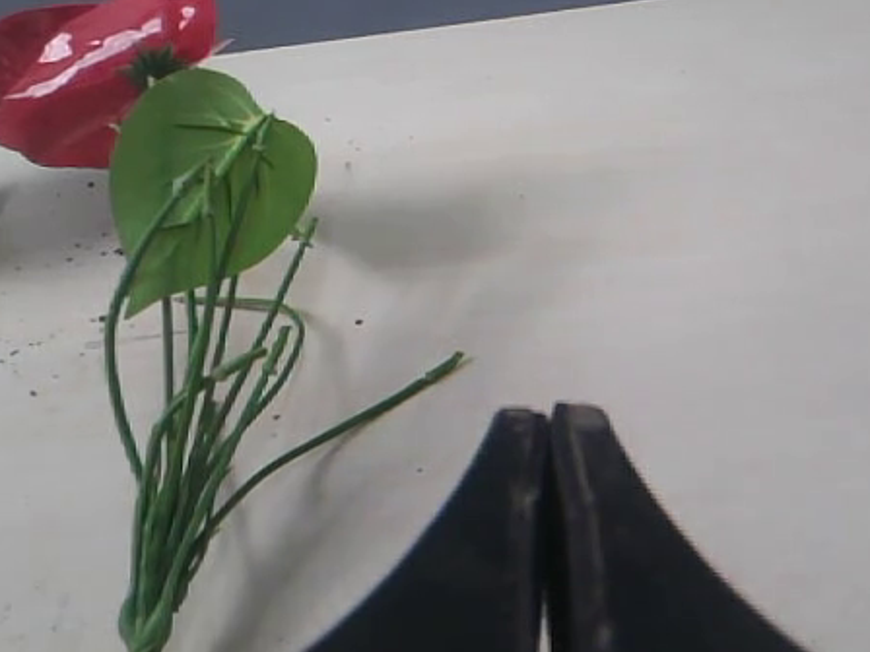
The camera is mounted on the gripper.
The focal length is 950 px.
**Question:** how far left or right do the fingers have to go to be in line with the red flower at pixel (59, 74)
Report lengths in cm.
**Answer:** left by 21.2 centimetres

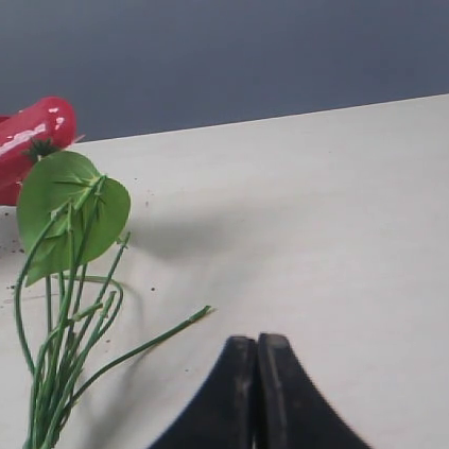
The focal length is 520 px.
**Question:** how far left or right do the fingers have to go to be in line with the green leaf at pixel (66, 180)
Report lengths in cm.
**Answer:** left by 13.3 centimetres

